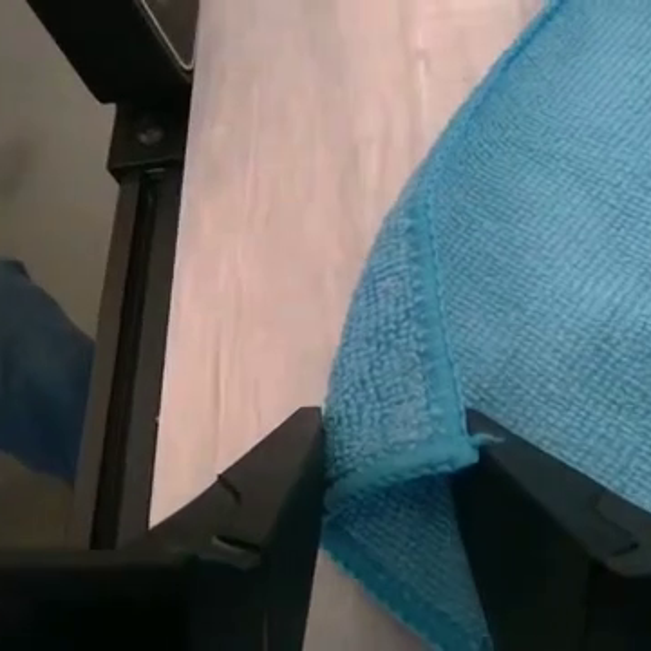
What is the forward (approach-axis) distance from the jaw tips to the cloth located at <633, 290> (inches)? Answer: 0.5 inches ahead.
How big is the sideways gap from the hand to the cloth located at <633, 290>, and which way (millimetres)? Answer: Around 47 millimetres to the right.
